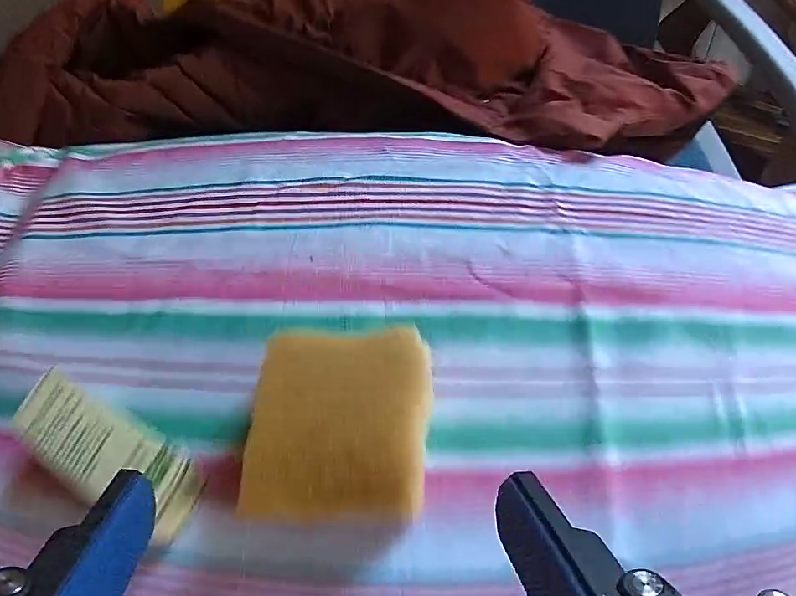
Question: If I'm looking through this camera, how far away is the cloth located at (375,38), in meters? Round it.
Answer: 0.31 meters

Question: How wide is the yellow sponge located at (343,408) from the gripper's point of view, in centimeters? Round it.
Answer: 5 centimeters

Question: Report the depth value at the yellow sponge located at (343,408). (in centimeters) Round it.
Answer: 15 centimeters

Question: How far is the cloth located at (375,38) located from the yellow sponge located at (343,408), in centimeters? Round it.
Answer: 27 centimeters

